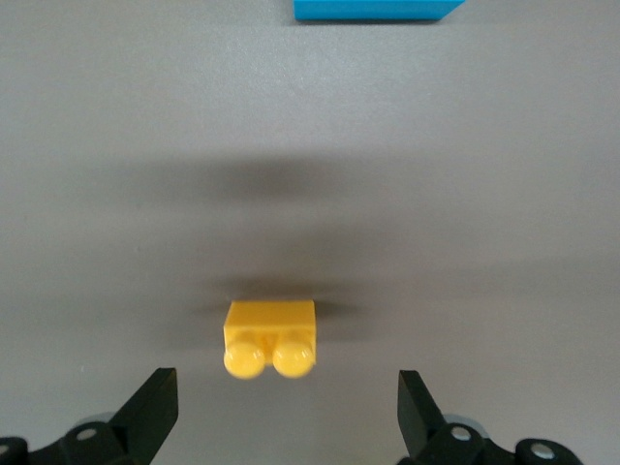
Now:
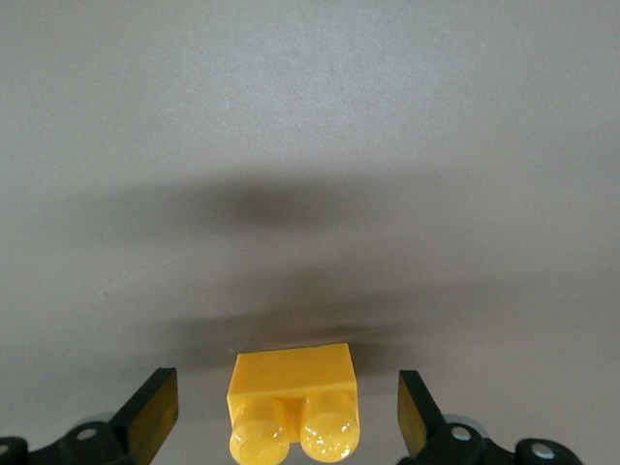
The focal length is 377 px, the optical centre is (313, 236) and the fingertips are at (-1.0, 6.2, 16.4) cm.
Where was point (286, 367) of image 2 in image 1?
[267, 313]
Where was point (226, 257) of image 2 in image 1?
[230, 226]
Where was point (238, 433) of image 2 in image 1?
[230, 352]
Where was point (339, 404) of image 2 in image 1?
[302, 338]
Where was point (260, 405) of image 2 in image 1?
[246, 335]
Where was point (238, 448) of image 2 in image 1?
[230, 361]
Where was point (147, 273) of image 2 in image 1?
[169, 235]
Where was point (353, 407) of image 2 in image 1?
[311, 341]
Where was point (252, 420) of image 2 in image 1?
[240, 345]
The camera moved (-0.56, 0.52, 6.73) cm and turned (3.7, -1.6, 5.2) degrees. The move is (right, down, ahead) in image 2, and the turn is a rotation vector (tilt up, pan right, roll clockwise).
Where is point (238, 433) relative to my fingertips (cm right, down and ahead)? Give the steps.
Match in image 1: (230, 352)
Lens distortion: small
Without the rotation = (230, 352) rotated by (-3.7, 1.6, -5.2) degrees = (251, 385)
Parallax in y = 385 - 433 = -48 px
Pixels from centre = 385 - 236 = 149 px
Depth = (focal length * move down - pixels from centre * move ahead) / parallax = (377 * 0.52 - 149 * 6.73) / (-48) = (196.04 - 1002.77) / (-48) = -806.73 / (-48) = 16.8 cm
Right of the camera = (x - centre x) * depth / focal length = (238 - 313) * 16.8 / 377 = -3.3 cm
Down from the camera = (y - centre y) * depth / focal length = (433 - 236) * 16.8 / 377 = 8.8 cm
Offset = (right, down, depth) - fingertips = (-3.3, 8.8, 16.8) - (-1.0, 6.2, 16.4) = (-2.3, 2.6, 0.4) cm
Between the fingers? no
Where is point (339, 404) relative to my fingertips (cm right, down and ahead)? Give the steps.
Match in image 1: (302, 338)
Lens distortion: small
Without the rotation = (302, 338) rotated by (-3.7, 1.6, -5.2) degrees = (323, 365)
Parallax in y = 365 - 404 = -39 px
Pixels from centre = 365 - 236 = 129 px
Depth = (focal length * move down - pixels from centre * move ahead) / parallax = (377 * 0.52 - 129 * 6.73) / (-39) = (196.04 - 868.17) / (-39) = -672.13 / (-39) = 17.2 cm
Right of the camera = (x - centre x) * depth / focal length = (339 - 313) * 17.2 / 377 = 1.2 cm
Down from the camera = (y - centre y) * depth / focal length = (404 - 236) * 17.2 / 377 = 7.7 cm
Offset = (right, down, depth) - fingertips = (1.2, 7.7, 17.2) - (-1.0, 6.2, 16.4) = (2.2, 1.5, 0.8) cm
Between the fingers? maybe
